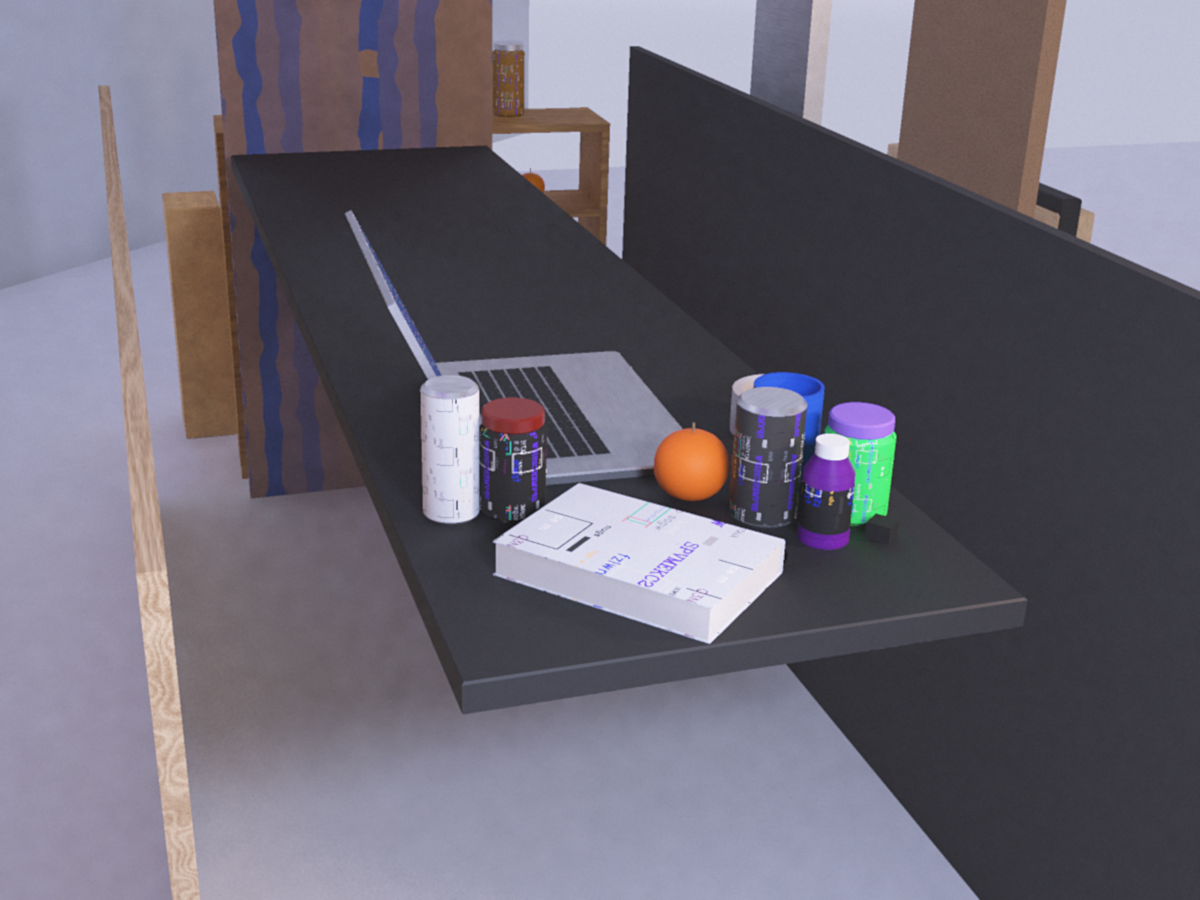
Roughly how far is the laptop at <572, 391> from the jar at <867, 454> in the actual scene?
0.42 m.

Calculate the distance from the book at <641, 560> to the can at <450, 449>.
0.22 m.

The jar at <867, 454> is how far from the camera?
1.36 m.

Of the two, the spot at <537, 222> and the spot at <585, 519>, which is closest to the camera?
The spot at <585, 519>.

